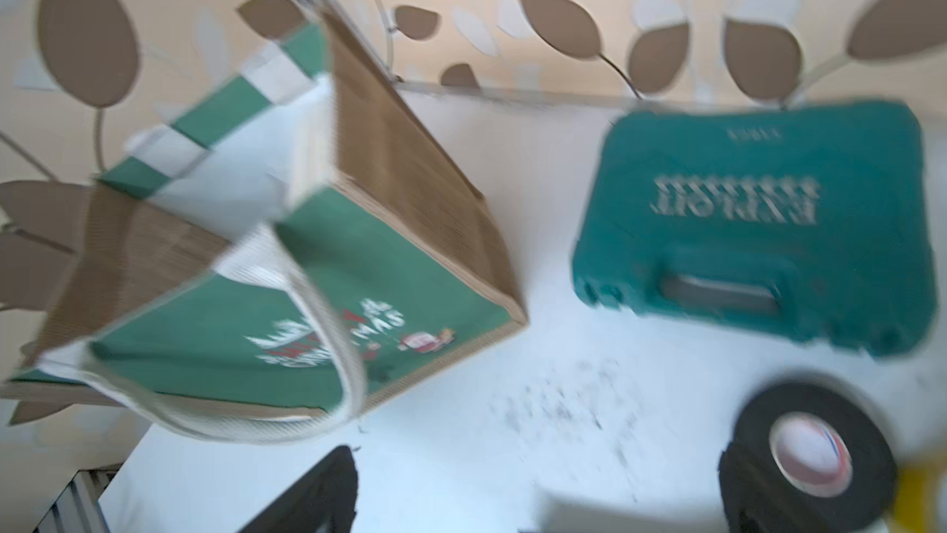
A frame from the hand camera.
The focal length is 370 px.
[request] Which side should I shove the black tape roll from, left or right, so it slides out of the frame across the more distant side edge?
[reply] right
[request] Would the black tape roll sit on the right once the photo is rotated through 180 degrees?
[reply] no
